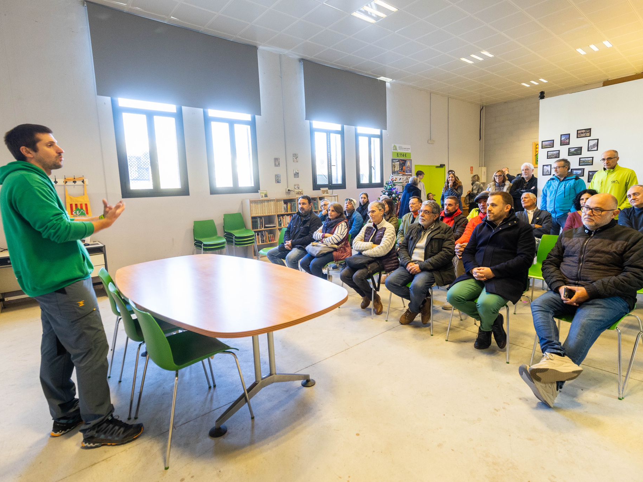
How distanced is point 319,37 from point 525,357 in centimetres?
605

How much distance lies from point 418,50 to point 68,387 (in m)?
7.69

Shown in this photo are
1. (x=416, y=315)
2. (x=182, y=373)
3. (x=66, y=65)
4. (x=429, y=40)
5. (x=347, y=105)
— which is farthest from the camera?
(x=347, y=105)

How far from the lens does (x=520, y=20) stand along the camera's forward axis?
593cm

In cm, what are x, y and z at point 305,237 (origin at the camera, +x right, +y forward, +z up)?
(-21, 475, 5)

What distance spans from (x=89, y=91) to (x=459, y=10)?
5757 mm

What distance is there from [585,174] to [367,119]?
4.66 meters

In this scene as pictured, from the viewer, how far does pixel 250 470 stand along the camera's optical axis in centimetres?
173

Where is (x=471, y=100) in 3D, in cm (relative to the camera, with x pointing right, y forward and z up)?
(478, 1118, 449)

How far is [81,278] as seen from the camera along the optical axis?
75.5 inches

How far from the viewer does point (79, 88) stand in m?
5.05

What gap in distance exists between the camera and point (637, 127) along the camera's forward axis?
5793 millimetres

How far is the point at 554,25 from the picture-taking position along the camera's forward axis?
6.15 m

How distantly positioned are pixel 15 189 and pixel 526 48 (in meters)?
8.63

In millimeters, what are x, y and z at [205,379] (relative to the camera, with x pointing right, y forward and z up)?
(-866, 2625, -1034)

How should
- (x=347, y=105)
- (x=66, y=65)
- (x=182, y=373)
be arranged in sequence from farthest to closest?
(x=347, y=105) → (x=66, y=65) → (x=182, y=373)

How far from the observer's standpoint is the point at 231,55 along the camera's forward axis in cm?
633

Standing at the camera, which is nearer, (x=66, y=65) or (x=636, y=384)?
(x=636, y=384)

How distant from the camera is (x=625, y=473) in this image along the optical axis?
163 centimetres

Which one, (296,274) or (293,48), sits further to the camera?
(293,48)

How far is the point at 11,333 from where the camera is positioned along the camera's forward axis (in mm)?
3667

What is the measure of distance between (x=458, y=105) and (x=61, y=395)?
39.3 ft

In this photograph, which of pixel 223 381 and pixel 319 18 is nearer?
pixel 223 381
